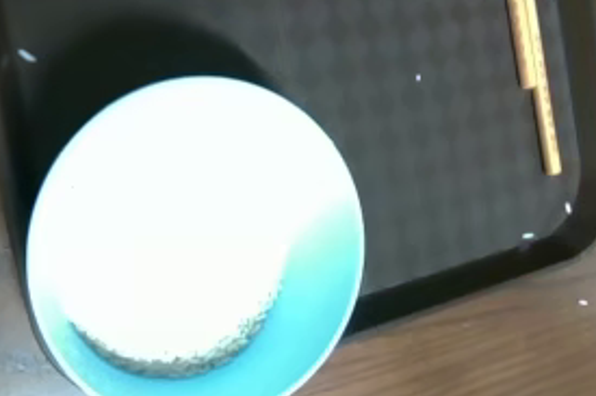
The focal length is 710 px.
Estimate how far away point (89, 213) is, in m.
0.250
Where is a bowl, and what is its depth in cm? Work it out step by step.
Pixel: (202, 133)
Endpoints: (27, 252), (363, 252)
Span in pixels = 363 − 27 = 336 px
True span ≈ 11.9 cm
Depth = focal length × true span / span in pixels = 710 × 11.9 / 336 = 25.1 cm
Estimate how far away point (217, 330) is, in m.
0.276
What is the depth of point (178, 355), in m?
0.267
